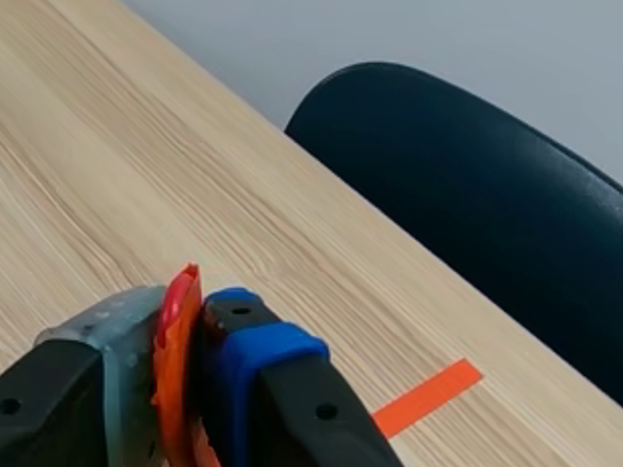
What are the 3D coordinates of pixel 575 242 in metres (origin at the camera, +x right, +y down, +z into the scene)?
(0.195, 0.008, 0.598)

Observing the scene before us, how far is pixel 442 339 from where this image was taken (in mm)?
554

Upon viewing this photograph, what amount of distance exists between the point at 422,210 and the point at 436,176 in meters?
0.030

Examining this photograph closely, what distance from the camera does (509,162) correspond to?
2.083 ft

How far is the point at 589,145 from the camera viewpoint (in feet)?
3.650

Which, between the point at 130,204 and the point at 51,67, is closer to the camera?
the point at 130,204

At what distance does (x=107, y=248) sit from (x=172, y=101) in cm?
20.7

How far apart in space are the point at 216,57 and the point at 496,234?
1.572ft

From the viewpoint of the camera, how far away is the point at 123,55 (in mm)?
763

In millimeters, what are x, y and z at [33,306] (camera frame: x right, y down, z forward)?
(-181, 48, 503)

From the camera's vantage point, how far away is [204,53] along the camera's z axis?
0.965 m

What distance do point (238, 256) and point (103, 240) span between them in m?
0.098

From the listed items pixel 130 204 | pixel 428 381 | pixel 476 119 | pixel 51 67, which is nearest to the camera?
pixel 428 381

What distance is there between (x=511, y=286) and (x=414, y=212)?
0.102 metres

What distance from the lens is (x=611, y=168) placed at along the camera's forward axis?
1140 millimetres

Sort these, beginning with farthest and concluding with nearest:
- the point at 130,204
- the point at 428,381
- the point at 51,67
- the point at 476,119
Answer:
the point at 51,67 → the point at 476,119 → the point at 130,204 → the point at 428,381

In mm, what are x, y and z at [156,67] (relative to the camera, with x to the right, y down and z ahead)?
(-148, -157, 758)

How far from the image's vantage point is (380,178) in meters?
0.683

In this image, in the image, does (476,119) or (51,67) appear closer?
(476,119)

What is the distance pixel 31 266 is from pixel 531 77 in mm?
722

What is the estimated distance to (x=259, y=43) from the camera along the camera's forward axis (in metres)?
0.966

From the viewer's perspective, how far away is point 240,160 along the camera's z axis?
671mm

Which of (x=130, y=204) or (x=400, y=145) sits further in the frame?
(x=400, y=145)
